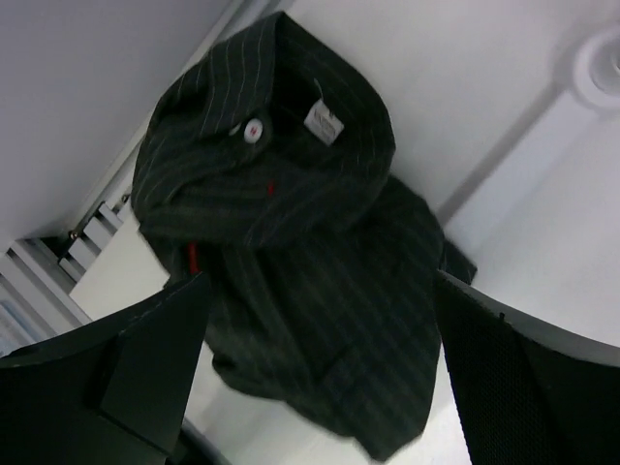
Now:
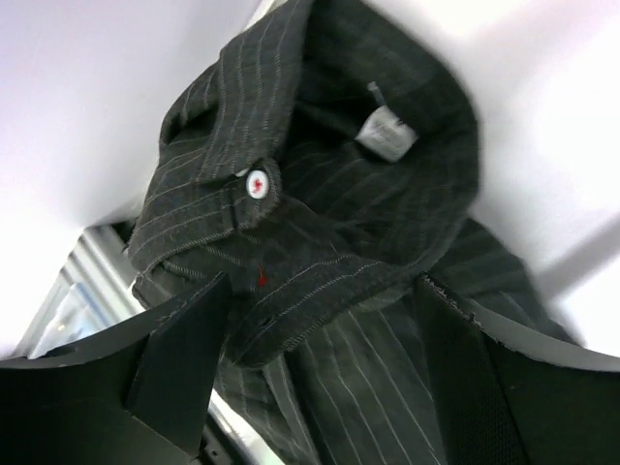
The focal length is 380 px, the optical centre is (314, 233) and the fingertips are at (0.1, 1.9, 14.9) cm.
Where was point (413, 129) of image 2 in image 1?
[340, 120]
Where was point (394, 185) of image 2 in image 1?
[334, 152]
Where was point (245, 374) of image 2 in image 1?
[229, 305]
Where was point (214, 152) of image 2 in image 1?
[212, 115]
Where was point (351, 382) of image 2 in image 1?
[319, 288]
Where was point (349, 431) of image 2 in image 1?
[319, 328]
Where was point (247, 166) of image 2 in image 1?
[244, 118]
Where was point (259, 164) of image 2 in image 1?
[255, 114]
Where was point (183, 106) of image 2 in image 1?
[178, 88]
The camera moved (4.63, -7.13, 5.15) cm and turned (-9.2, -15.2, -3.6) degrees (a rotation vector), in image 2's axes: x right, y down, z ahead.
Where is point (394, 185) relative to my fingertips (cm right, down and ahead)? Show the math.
Same point in image 1: (334, 152)
Lens distortion: small
With the camera's turn undone = (334, 152) rotated by (9.2, 15.2, 3.6) degrees = (451, 84)
Parallax in y = 84 − 185 = -101 px
Pixels from centre = 84 − 233 = -149 px
Depth = (focal length × move down − pixels from centre × move ahead) ÷ parallax = (380 × (-7.13) − (-149) × 5.15) ÷ (-101) = (-2709.4 − (-767.35)) ÷ (-101) = -1942.05 ÷ (-101) = 19.2 cm
Right of the camera = (x − centre x) × depth ÷ focal length = (394 − 314) × 19.2 ÷ 380 = 4.0 cm
Down from the camera = (y − centre y) × depth ÷ focal length = (185 − 233) × 19.2 ÷ 380 = -2.4 cm
From the fingertips = (right, down, depth) − fingertips = (4.0, -2.4, 19.2) − (0.1, 1.9, 14.9) = (3.9, -4.3, 4.3) cm
Is that point where the fingertips would close? no
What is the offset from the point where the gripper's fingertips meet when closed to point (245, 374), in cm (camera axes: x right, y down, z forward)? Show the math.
Same point in image 1: (229, 305)
Lens distortion: small
With the camera's turn undone = (229, 305) rotated by (9.2, 15.2, 3.6) degrees = (330, 240)
Parallax in y = 240 − 374 = -134 px
Pixels from centre = 240 − 233 = 7 px
Depth = (focal length × move down − pixels from centre × move ahead) ÷ parallax = (380 × (-7.13) − 7 × 5.15) ÷ (-134) = (-2709.4 − 36.05) ÷ (-134) = -2745.45 ÷ (-134) = 20.5 cm
Right of the camera = (x − centre x) × depth ÷ focal length = (245 − 314) × 20.5 ÷ 380 = -3.7 cm
Down from the camera = (y − centre y) × depth ÷ focal length = (374 − 233) × 20.5 ÷ 380 = 7.6 cm
From the fingertips = (right, down, depth) − fingertips = (-3.7, 7.6, 20.5) − (0.1, 1.9, 14.9) = (-3.8, 5.7, 5.6) cm
Is that point where the fingertips would close? no
